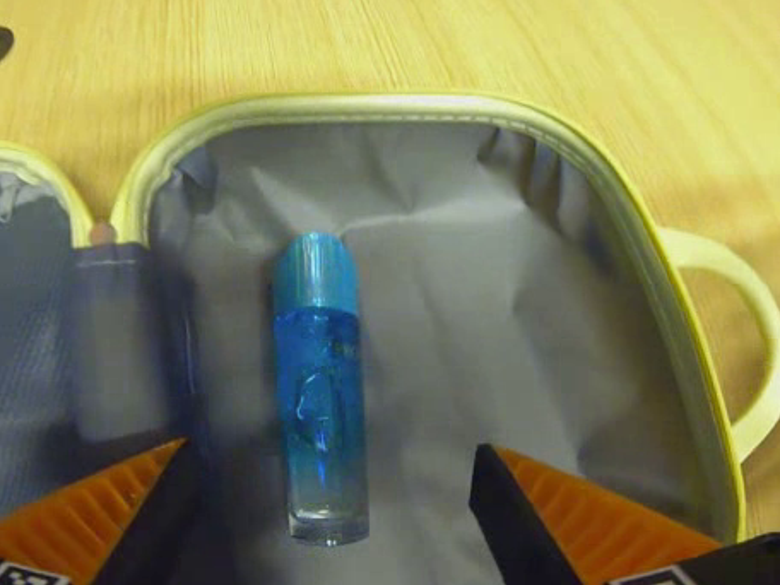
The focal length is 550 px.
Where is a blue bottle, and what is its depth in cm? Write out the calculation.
Pixel: (315, 272)
Edges: (278, 391), (362, 387)
Size in the image = sqrt((362 - 278)**2 + (391 - 387)**2) = 84 px
Actual size ~ 3.6 cm
Depth = focal length * actual size / size in the image = 550 * 3.6 / 84 = 23.6 cm
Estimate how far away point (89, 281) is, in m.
0.190
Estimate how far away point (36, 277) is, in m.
0.211
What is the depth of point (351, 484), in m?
0.208
